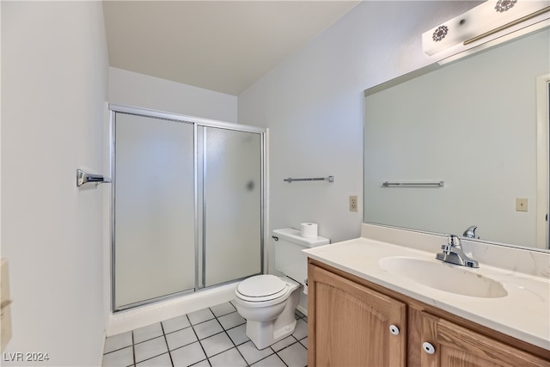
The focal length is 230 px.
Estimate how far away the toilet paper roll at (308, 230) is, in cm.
182.1
